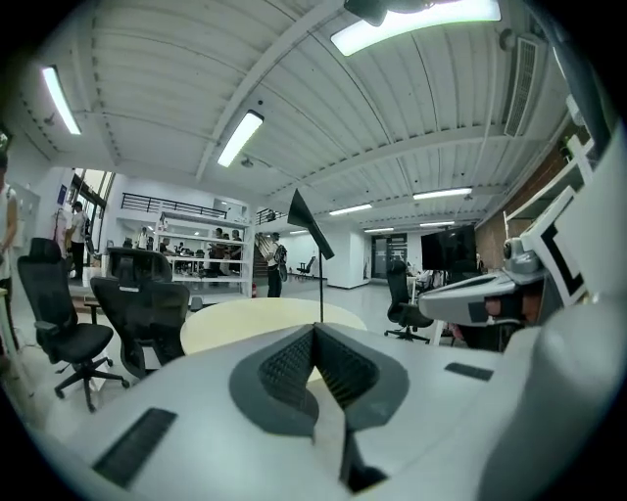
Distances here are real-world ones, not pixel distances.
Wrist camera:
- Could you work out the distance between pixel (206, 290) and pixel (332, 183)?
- Estimated: 4233 mm.
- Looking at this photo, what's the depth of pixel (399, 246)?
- Pixel (399, 246) sits about 5143 mm away.
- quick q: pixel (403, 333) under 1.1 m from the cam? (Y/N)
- N
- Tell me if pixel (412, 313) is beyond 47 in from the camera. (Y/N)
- Y
